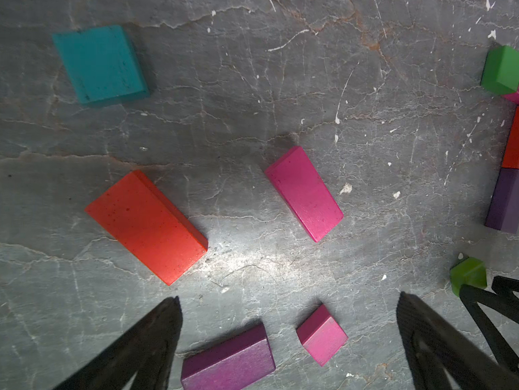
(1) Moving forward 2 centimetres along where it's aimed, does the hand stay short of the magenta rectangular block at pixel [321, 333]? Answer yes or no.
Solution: yes
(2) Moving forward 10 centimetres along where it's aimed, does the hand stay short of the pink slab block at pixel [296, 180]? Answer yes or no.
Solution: no
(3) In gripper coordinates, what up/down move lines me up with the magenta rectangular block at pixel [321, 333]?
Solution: 8.8 centimetres down
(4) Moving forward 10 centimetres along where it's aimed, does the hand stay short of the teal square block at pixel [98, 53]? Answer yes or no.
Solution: no
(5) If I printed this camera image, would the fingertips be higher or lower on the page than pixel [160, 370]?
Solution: higher
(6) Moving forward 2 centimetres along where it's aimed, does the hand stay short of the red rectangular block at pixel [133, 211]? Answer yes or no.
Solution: yes
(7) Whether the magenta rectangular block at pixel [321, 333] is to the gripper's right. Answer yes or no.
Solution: yes
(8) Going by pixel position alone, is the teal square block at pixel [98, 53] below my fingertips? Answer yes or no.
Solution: no
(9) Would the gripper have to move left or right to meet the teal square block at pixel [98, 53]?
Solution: left
